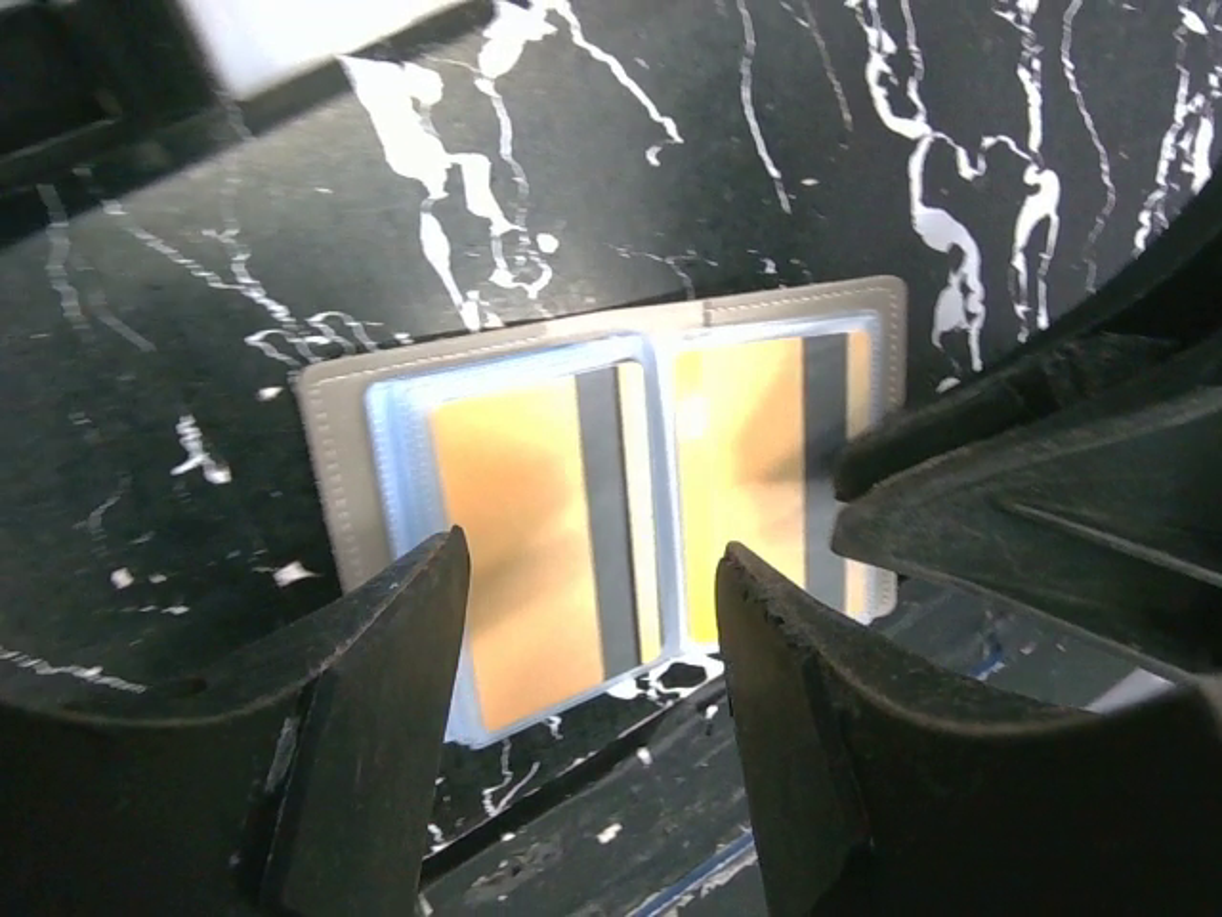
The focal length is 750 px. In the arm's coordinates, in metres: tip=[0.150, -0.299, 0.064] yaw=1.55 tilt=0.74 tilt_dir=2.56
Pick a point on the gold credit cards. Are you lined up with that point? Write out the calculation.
Gold credit cards: pixel (508, 518)
Spot straight below the gripper: (519, 502)
Gap right in the picture ≈ -0.003 m
Gap up in the picture ≈ -0.004 m
Picture right, in the arm's axes = (cos(yaw), sin(yaw)) = (cos(1.55), sin(1.55)) = (0.021, 1.000)
Picture up, in the arm's axes = (-sin(yaw), cos(yaw)) = (-1.000, 0.021)
Move = gap right · picture right + gap up · picture up = -0.003 · (0.021, 1.000) + (-0.004) · (-1.000, 0.021) = (0.004, -0.003) m
Target = tip + move = (0.150, -0.299) + (0.004, -0.003) = (0.154, -0.302) m
Length of the move = √(0.004² + (-0.003)²) = 0.005 m
Lined up (within 0.02 m)? 0.005 < 0.02, so yes
